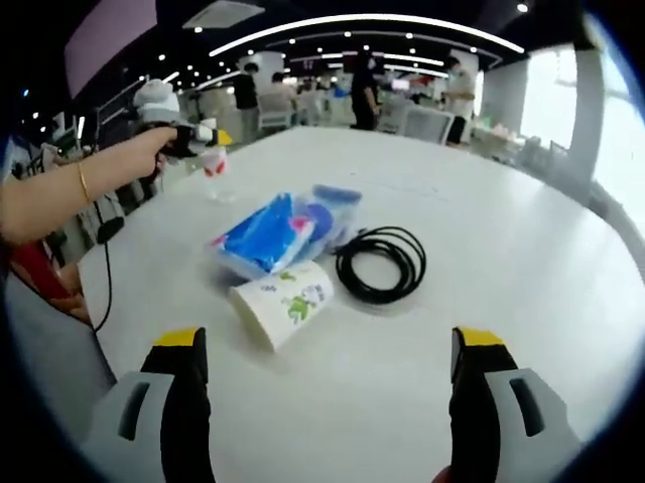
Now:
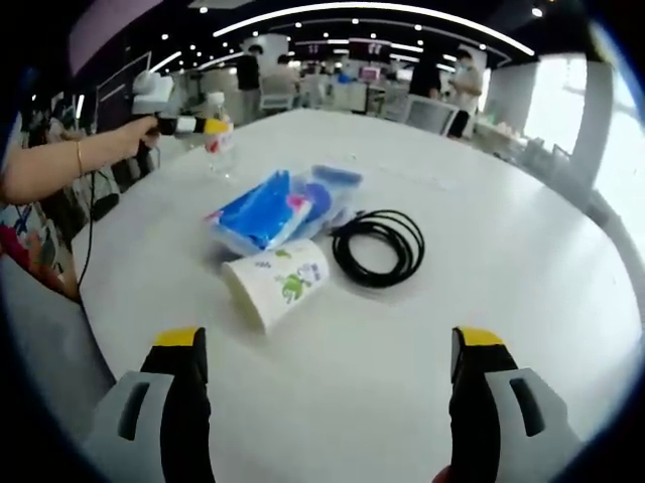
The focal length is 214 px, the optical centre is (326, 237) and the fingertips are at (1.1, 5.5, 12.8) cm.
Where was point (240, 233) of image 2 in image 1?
[245, 258]
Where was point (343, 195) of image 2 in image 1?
[343, 214]
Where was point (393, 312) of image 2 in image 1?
[397, 326]
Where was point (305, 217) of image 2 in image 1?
[308, 238]
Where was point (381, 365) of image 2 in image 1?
[387, 378]
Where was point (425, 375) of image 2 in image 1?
[430, 384]
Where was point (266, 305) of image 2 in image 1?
[274, 327]
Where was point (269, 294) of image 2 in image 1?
[276, 316]
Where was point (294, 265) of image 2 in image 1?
[299, 287]
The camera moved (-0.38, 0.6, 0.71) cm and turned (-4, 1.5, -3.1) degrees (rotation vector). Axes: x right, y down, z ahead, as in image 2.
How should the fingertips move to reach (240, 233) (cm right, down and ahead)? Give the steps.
In image 1: (245, 258)
Lens distortion: small
Without the rotation = (245, 258) rotated by (4, -1.5, 3.1) degrees = (238, 239)
Parallax in y = 239 - 233 = 6 px, too small to triangulate
Estimated depth ≈ 20.5 cm
Right of the camera ≈ -8.7 cm
Down from the camera ≈ -0.4 cm
From the fingertips = (right, down, depth) - fingertips = (-8.7, -0.4, 20.5) - (1.1, 5.5, 12.8) = (-9.8, -5.9, 7.7) cm
If I closed now, would that point be between the fingertips? no
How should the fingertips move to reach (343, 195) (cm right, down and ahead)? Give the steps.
In image 1: (343, 214)
Lens distortion: small
Without the rotation = (343, 214) rotated by (4, -1.5, 3.1) degrees = (339, 200)
Parallax in y = 200 - 195 = 5 px, too small to triangulate
Estimated depth ≈ 32.4 cm
Right of the camera = (x - centre x) × depth / focal length = (343 - 326) × 32.4 / 214 = 2.6 cm
Down from the camera = (y - centre y) × depth / focal length = (195 - 237) × 32.4 / 214 = -6.4 cm
From the fingertips = (right, down, depth) - fingertips = (2.6, -6.4, 32.4) - (1.1, 5.5, 12.8) = (1.5, -11.9, 19.6) cm
If I closed now, would that point be between the fingertips? no
